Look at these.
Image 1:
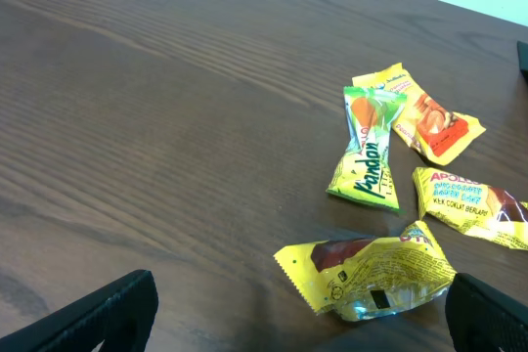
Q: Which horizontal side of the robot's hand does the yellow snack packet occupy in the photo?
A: right
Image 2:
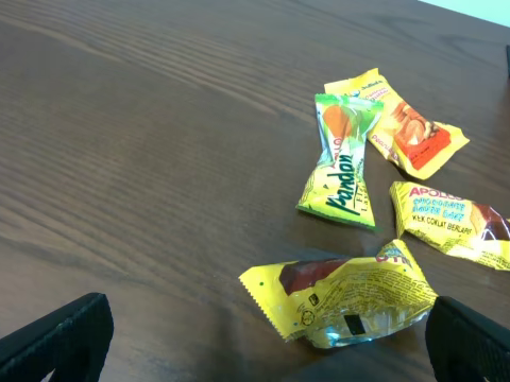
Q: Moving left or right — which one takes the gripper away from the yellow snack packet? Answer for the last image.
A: left
